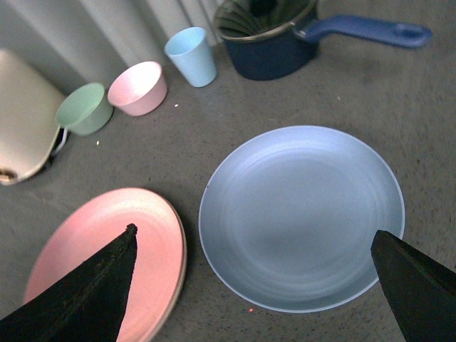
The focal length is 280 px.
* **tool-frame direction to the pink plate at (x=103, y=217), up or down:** down
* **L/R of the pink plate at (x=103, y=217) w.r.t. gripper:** left
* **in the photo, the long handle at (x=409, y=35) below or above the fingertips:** above
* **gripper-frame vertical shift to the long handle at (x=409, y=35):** 47 mm up
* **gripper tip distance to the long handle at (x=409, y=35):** 325 mm
